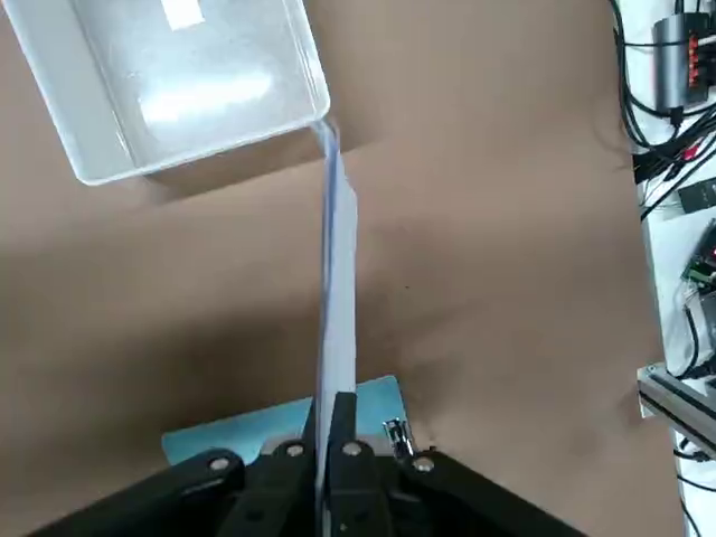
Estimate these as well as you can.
Measured from the camera, the paper at (337, 270) is 6 inches away.
Along the camera's viewing axis, the clipboard at (241, 425) is 22 inches out.
The vector from the surface at (460, 227) to the clipboard at (241, 425) has a length of 15 inches.
Measured from the camera, the surface at (511, 517) is 3 inches away.
Measured in 3D, the distance from the surface at (110, 307) to the paper at (337, 270) is 19 inches.
Of the two, the surface at (132, 74) and the surface at (545, 440), the one nearest the camera is the surface at (132, 74).
